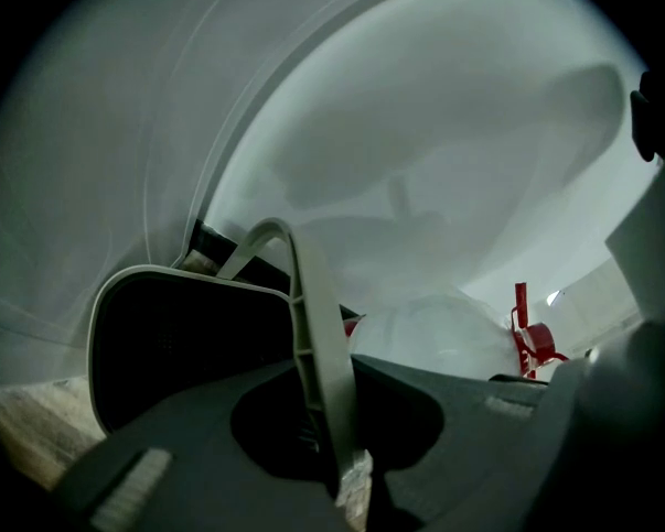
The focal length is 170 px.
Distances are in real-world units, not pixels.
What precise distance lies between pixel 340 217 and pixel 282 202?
0.089 meters

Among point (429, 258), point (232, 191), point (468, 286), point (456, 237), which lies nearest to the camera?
point (232, 191)

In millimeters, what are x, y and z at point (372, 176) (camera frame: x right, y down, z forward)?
(51, -115, 198)

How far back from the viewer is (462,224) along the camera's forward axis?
0.765 ft

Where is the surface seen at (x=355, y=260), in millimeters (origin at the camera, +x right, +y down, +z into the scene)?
(45, -11, 323)

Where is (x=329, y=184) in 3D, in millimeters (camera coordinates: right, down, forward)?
(-4, -109, 210)

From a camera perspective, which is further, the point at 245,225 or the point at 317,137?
the point at 245,225

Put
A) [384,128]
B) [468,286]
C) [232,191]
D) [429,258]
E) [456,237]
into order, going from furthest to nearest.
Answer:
[468,286] > [429,258] > [456,237] > [232,191] > [384,128]

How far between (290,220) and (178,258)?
251 millimetres

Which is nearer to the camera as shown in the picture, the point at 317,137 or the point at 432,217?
the point at 317,137

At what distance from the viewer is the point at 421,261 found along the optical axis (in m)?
0.310

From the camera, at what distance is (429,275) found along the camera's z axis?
1.127ft

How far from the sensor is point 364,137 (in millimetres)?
161

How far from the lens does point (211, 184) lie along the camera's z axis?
0.202 m

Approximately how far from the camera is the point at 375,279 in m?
0.366

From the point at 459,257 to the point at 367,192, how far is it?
23.6cm

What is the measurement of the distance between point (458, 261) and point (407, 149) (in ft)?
0.829

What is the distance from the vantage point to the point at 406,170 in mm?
186

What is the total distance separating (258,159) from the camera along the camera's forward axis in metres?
0.182

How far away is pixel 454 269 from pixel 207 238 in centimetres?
50.9

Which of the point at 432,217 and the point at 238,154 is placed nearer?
the point at 238,154

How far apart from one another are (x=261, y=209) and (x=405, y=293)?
1.228 feet

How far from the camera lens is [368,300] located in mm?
439
